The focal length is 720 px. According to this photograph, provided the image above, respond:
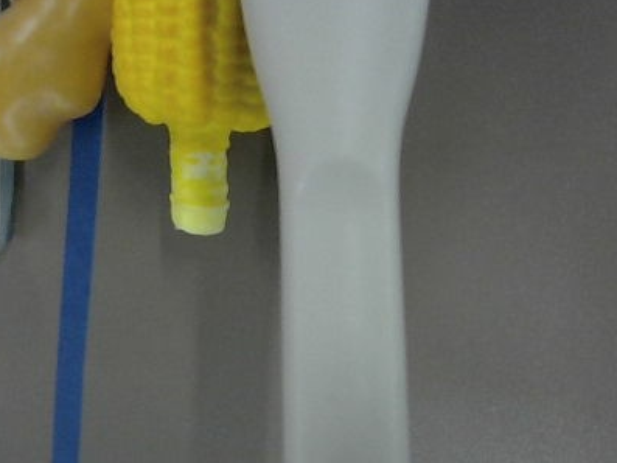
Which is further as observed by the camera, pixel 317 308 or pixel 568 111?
pixel 568 111

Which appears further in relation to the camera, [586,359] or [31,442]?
[31,442]

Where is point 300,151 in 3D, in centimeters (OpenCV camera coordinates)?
(-0.1, -1.5, 13.0)

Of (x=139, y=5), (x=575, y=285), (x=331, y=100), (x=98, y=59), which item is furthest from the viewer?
(x=575, y=285)

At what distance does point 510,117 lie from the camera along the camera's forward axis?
0.217 metres

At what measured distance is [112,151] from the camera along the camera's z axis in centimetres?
23.0

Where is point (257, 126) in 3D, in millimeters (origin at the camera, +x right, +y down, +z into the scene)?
(-13, -27, 186)

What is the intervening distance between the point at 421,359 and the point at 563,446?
0.054 m

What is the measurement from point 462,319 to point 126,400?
0.385ft

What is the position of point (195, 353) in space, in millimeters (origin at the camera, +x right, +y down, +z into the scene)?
(-38, 41, 244)

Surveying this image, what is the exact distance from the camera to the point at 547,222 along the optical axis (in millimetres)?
224

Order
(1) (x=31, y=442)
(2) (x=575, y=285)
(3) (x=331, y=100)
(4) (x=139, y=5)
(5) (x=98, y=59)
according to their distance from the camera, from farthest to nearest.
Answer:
(1) (x=31, y=442) → (2) (x=575, y=285) → (5) (x=98, y=59) → (4) (x=139, y=5) → (3) (x=331, y=100)

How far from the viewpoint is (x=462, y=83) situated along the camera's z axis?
8.50 inches

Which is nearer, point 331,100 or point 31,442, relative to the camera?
point 331,100

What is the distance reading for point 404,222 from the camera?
228 millimetres

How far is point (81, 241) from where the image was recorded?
238mm

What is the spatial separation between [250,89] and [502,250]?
0.323 feet

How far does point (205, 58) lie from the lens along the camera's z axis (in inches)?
6.91

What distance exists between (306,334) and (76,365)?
0.479ft

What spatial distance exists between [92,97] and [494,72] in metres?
0.120

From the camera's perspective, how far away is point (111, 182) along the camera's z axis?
0.762ft

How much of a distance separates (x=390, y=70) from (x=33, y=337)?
6.85 inches

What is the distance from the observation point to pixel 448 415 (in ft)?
0.794
